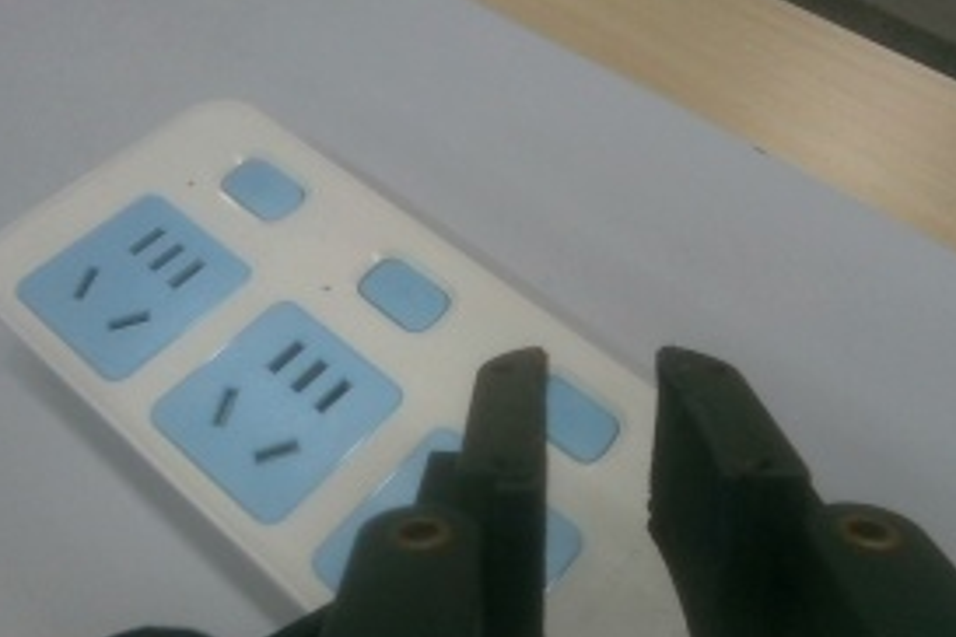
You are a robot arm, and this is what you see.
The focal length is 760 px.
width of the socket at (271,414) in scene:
0.034 metres
